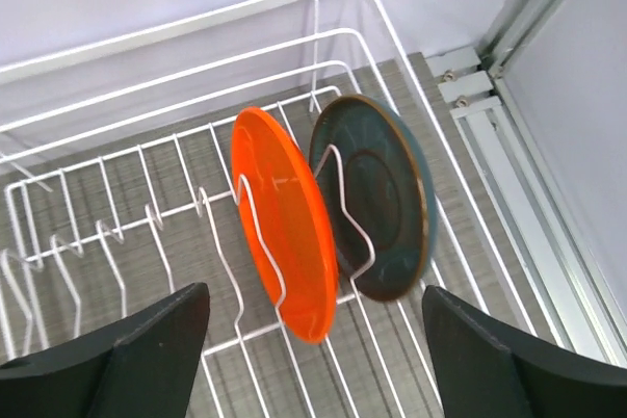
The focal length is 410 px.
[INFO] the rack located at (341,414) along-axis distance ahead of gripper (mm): 19
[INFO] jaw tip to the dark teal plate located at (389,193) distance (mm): 132
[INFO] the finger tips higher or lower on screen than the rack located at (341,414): higher
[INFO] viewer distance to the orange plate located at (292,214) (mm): 260
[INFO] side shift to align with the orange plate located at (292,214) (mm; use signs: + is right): -16
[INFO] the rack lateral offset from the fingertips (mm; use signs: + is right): 19
